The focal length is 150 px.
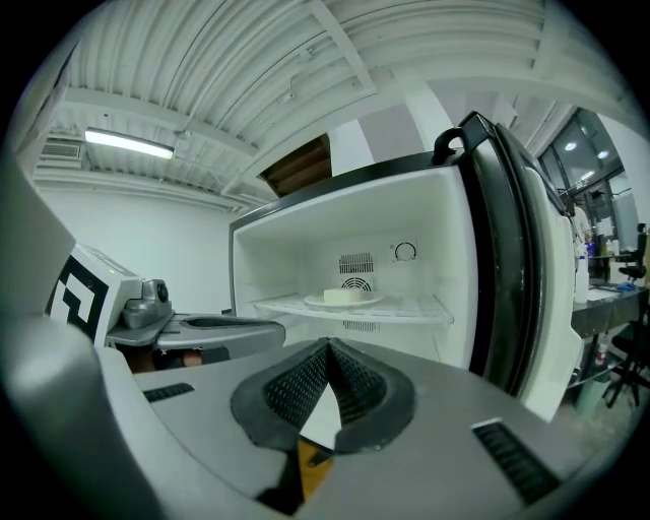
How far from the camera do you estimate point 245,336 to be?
11.3 cm

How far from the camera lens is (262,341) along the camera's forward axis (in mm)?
124
